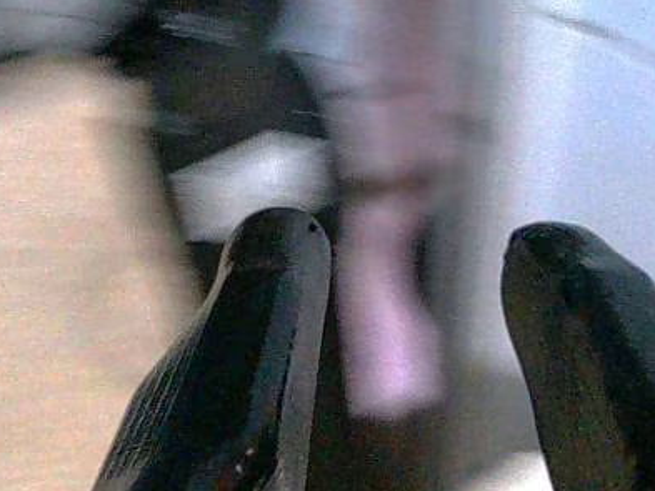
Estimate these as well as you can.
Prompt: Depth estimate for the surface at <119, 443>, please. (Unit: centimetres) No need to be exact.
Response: 7

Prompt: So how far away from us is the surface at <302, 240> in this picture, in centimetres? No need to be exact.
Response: 9

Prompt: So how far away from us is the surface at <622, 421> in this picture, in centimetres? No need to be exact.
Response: 6

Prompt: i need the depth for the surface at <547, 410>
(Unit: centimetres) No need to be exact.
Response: 8

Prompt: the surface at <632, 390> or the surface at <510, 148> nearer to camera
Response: surface at <632, 390>

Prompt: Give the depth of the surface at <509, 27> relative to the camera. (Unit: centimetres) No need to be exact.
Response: 31

